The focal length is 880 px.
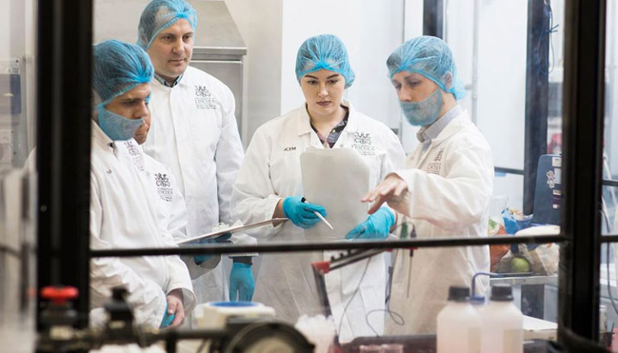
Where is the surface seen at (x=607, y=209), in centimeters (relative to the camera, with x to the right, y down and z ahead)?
(77, 9, 225)

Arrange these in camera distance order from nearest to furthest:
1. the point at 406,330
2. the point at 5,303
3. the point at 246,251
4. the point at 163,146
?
the point at 5,303 → the point at 246,251 → the point at 406,330 → the point at 163,146

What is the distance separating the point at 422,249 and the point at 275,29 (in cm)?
218

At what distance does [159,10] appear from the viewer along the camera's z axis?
2.98 m

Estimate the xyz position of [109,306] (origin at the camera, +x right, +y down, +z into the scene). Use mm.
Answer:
(-266, 174, 1169)

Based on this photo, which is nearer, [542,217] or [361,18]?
[542,217]

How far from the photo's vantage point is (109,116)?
2.05 metres

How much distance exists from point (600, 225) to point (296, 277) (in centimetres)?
108

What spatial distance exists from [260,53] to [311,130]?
1.10 m

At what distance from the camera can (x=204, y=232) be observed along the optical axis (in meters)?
3.08

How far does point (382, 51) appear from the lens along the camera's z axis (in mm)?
3904

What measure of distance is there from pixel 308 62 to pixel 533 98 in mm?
928

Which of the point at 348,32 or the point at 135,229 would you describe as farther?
the point at 348,32

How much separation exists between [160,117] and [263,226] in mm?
658

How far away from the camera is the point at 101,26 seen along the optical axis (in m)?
3.47

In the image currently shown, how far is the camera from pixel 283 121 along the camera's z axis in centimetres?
292

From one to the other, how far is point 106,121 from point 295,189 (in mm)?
862

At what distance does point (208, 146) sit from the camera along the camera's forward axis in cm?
313

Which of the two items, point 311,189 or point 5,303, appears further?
point 311,189

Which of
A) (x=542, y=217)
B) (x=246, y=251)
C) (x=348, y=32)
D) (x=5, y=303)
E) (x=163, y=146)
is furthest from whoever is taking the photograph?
(x=348, y=32)

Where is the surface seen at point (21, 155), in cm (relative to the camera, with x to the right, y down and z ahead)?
(-112, -8, 341)

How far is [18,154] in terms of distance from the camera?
3.40m

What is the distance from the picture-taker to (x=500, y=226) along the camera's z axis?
2469mm
